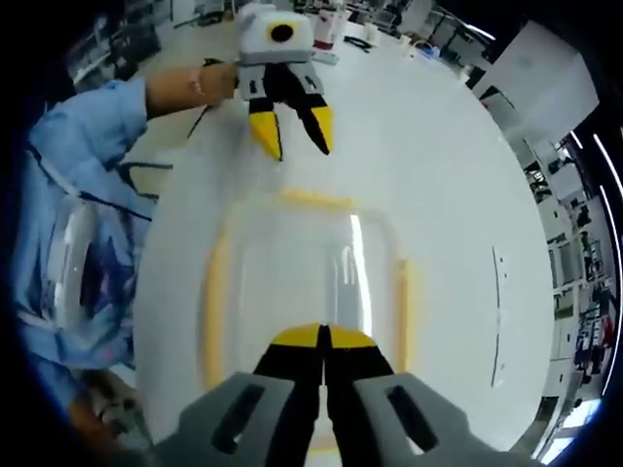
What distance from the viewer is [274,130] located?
151 millimetres

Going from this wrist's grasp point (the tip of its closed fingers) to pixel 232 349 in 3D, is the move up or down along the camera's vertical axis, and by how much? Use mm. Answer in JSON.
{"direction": "down", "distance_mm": 57}

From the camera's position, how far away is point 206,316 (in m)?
0.17

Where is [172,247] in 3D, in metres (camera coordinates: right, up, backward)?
(-0.167, -0.012, -0.184)

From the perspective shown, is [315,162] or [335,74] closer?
[315,162]

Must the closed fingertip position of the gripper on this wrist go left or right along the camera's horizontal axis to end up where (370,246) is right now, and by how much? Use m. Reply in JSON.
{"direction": "right", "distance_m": 0.046}

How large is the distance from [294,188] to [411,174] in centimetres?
19.5

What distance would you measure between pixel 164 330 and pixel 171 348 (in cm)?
2.1

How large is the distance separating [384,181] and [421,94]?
0.46m

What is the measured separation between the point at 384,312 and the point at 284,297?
0.11 m

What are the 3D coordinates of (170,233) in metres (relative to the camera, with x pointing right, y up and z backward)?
(-0.174, 0.003, -0.187)

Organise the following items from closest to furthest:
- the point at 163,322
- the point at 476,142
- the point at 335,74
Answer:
the point at 163,322, the point at 335,74, the point at 476,142

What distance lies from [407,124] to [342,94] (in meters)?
0.15

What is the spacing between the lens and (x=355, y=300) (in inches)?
8.43

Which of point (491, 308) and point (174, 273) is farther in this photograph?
point (491, 308)

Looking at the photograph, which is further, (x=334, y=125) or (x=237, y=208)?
(x=334, y=125)

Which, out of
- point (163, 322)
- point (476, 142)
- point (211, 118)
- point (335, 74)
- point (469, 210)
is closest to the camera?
point (163, 322)

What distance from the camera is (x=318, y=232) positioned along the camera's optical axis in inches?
9.10

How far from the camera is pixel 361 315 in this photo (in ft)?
0.69

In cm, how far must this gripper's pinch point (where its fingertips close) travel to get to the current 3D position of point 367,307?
9.8

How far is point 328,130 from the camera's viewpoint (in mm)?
168

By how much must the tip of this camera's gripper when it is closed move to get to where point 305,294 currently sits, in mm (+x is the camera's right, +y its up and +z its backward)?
(-29, -4, -76)

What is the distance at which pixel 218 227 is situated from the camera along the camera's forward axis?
0.20 m

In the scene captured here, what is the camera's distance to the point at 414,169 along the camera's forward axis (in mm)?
312

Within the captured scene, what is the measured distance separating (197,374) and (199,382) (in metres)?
0.01

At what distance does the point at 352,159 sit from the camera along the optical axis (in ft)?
0.93

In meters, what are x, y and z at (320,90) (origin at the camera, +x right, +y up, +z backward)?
(-0.002, 0.149, -0.172)
